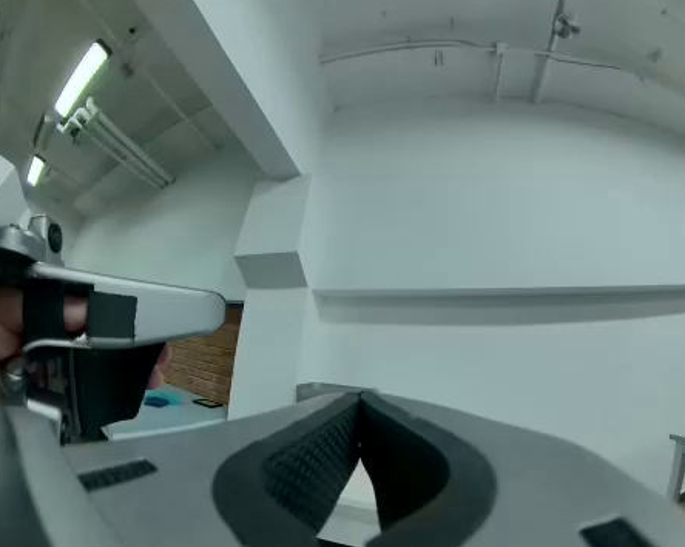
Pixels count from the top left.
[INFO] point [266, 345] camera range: 112.9 cm
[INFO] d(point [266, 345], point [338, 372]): 39.8 cm
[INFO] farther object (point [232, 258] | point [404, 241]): point [232, 258]
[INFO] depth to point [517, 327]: 96.8 cm
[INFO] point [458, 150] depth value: 128.1 cm
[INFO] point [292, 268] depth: 115.4 cm
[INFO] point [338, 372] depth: 115.7 cm
